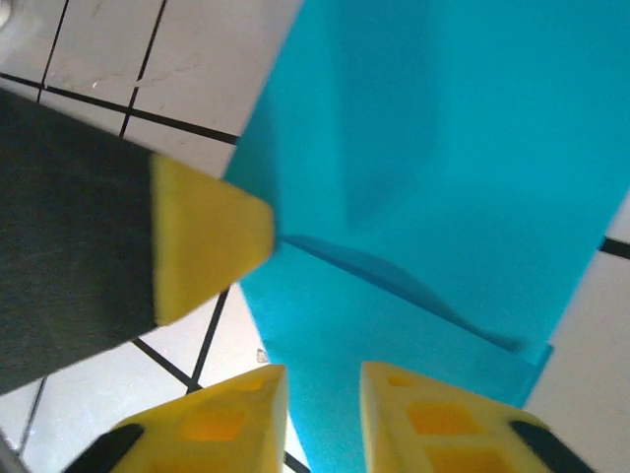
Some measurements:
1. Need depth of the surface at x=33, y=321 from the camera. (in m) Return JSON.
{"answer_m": 0.069}
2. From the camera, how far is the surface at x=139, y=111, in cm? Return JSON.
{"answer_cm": 19.7}
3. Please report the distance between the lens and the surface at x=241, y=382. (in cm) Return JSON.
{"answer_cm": 8.0}
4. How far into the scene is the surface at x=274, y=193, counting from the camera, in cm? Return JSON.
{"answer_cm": 11.7}
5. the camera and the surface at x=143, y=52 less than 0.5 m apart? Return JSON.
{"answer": true}
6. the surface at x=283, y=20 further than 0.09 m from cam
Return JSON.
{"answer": true}
